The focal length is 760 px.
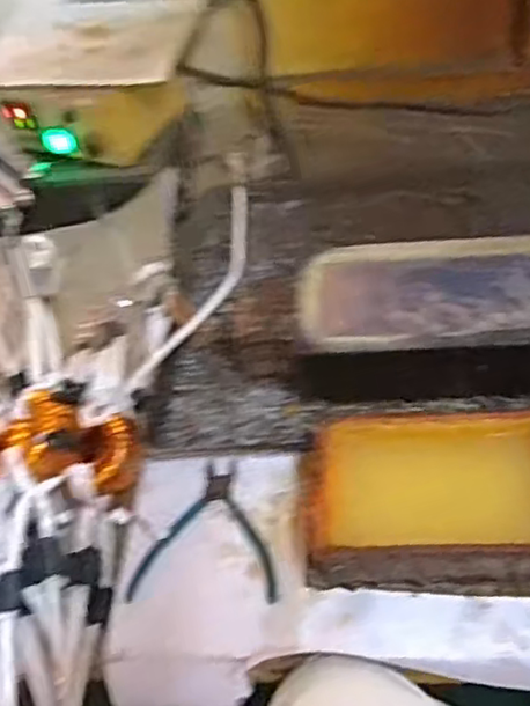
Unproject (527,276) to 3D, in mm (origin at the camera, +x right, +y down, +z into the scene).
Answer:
(248, -71, 697)

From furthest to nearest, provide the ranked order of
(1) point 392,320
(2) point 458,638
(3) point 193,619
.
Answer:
(1) point 392,320
(3) point 193,619
(2) point 458,638

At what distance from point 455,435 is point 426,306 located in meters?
0.133

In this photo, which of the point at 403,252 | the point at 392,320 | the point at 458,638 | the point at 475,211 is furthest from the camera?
the point at 475,211

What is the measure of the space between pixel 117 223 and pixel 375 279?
0.396m

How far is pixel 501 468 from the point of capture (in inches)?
23.72

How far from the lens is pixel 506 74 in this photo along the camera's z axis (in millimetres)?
1058

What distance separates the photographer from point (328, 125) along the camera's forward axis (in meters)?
1.084

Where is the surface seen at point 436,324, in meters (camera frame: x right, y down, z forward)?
(0.155, -0.024, 0.670)

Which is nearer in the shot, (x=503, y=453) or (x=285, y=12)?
(x=503, y=453)

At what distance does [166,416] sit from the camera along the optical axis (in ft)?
2.516

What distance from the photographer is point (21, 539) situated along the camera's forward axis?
640mm

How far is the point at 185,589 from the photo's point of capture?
0.636 metres

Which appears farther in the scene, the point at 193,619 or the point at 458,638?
the point at 193,619

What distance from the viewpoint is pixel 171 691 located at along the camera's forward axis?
596mm

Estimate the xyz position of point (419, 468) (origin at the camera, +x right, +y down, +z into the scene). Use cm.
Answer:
(12.9, 9.7, 61.3)

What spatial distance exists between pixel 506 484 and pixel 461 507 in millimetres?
42

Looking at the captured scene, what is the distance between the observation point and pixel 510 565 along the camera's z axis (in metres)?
0.553

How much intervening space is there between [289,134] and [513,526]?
66.9cm

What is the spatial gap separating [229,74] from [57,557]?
0.736 meters

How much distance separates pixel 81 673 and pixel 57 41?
0.781 meters

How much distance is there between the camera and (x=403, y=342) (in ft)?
2.178

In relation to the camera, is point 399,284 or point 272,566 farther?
point 399,284
